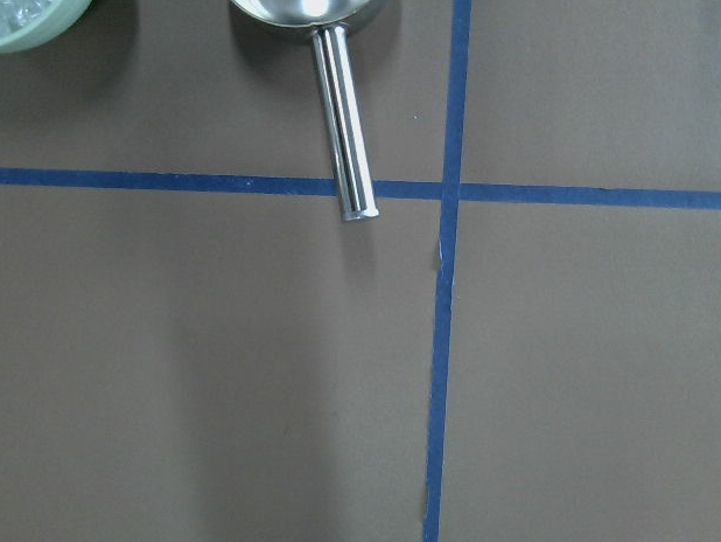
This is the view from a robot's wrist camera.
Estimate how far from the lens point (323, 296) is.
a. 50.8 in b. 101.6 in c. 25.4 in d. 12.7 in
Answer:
d
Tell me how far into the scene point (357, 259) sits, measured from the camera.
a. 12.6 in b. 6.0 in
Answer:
a
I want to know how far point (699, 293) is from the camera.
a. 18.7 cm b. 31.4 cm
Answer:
b
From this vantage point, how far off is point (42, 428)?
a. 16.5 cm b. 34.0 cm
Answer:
b
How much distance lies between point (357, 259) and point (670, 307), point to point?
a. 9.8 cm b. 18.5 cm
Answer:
b
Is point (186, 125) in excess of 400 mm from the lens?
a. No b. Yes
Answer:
a
